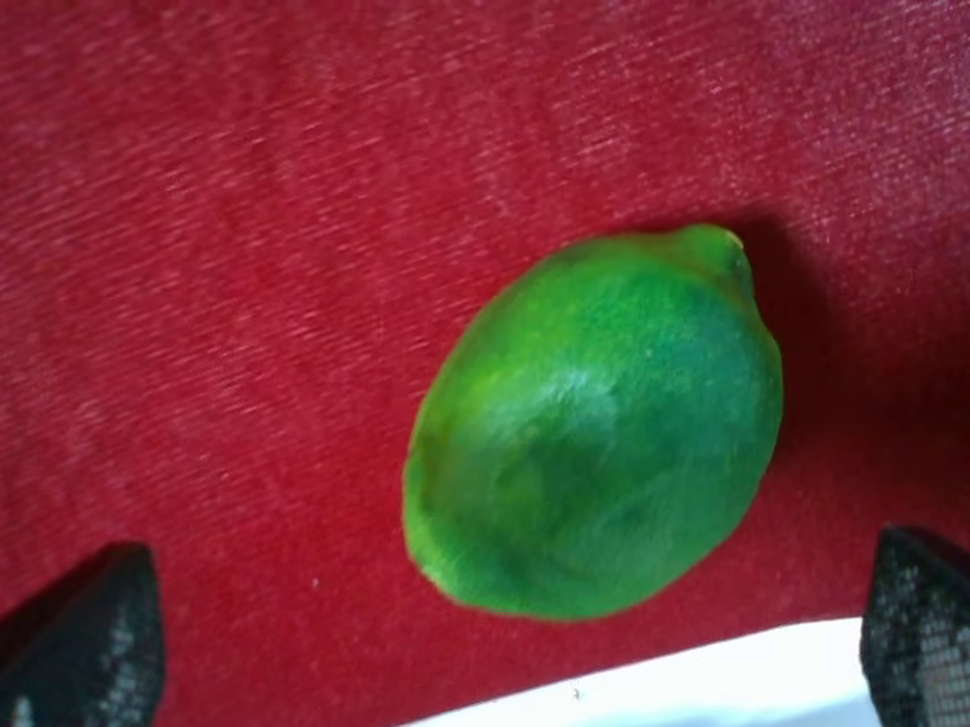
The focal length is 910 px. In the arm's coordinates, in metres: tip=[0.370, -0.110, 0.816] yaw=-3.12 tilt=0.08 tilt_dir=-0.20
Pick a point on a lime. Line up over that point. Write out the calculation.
Lime: pixel (596, 424)
Going straight down, the gripper lands at: (525, 469)
Error right in the image ≈ 0.012 m
Error up in the image ≈ 0.008 m
Image right, in the arm's axes = (cos(yaw), sin(yaw)) = (cos(-3.12), sin(-3.12)) = (-1.000, -0.022)
Image up, in the arm's axes = (-sin(yaw), cos(yaw)) = (0.022, -1.000)
Move = error right × image right + error up × image up = 0.012 × (-1.000, -0.022) + 0.008 × (0.022, -1.000) = (-0.012, -0.008) m
Target = tip + move = (0.370, -0.110) + (-0.012, -0.008) = (0.358, -0.118) m
Distance to move = √((-0.012)² + (-0.008)²) = 0.014 m
Lined up to begin with (within 0.02 m)? 0.014 < 0.02, so yes
